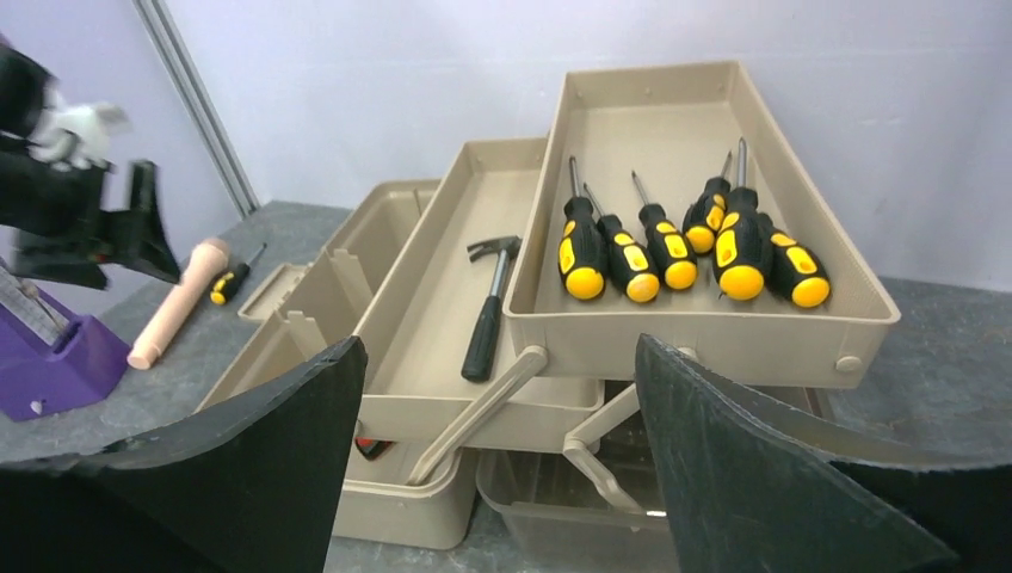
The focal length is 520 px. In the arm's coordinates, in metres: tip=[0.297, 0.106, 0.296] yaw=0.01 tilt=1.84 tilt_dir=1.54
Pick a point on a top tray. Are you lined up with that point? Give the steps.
Top tray: at (705, 346)
Where the gripper would land if lowered vertically: below the image
Gap right in the image ≈ 0.084 m
Gap up in the image ≈ 0.062 m
Image right, in the arm's axes = (cos(yaw), sin(yaw)) = (cos(0.01), sin(0.01)) = (1.000, 0.010)
Image up, in the arm's axes = (-sin(yaw), cos(yaw)) = (-0.010, 1.000)
Move = gap right * image right + gap up * image up = 0.084 * (1.000, 0.010) + 0.062 * (-0.010, 1.000) = (0.083, 0.063) m
Goal = tip + move = (0.297, 0.106) + (0.083, 0.063) = (0.380, 0.169) m
Length of the move = sqrt(0.083^2 + 0.063^2) = 0.104 m
Lined up (within 0.02 m)? 0.104 >= 0.02, so no
